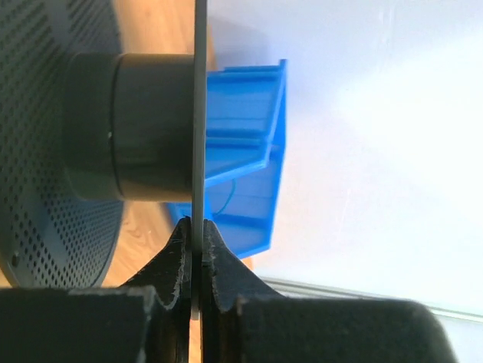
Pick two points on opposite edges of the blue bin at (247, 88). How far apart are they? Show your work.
Real span: about 24.5 cm
Edges: (243, 257), (247, 67)
Apparent span = sqrt((247 - 243)^2 + (257 - 67)^2) = 190 px
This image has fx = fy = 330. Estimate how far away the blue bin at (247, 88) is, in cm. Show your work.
Distance = focal length * real span / apparent span = 330 * 24.5 / 190 = 42.6 cm
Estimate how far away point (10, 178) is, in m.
0.113
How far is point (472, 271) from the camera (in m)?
0.801
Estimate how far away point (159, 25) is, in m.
0.332
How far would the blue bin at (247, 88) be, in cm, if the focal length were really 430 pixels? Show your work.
Distance = focal length * real span / apparent span = 430 * 24.5 / 190 = 55.4 cm
